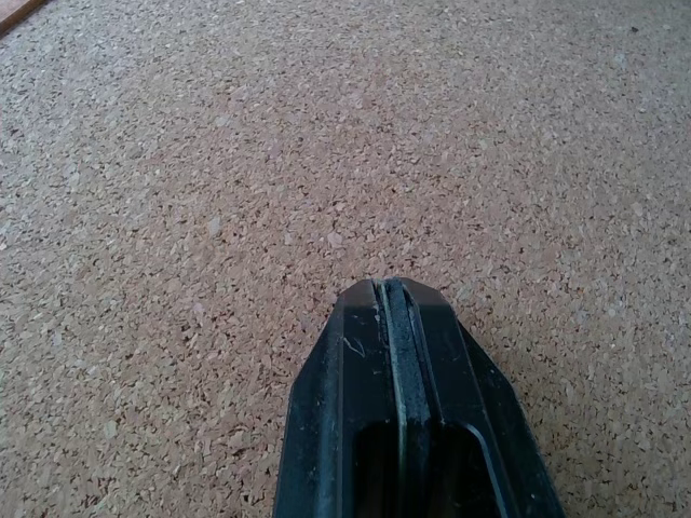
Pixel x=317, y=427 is 0.03 m above the tabletop.
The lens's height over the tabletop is 0.10 m.
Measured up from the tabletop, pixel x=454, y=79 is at 0.00 m.
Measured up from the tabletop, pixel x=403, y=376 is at 0.03 m.
